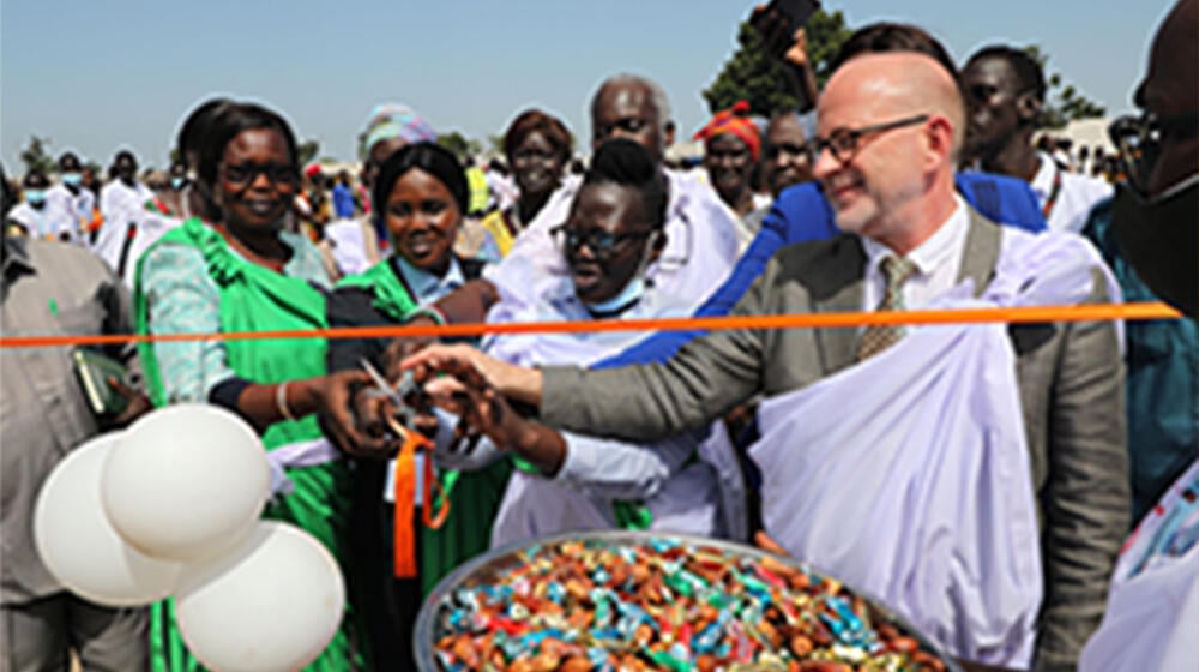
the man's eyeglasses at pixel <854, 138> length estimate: 15 centimetres
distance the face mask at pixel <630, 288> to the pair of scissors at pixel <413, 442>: 45 centimetres
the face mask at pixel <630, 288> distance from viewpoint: 163 centimetres
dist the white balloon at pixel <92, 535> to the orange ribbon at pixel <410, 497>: 36 centimetres
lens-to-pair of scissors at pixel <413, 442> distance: 135 centimetres
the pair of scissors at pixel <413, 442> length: 24 centimetres
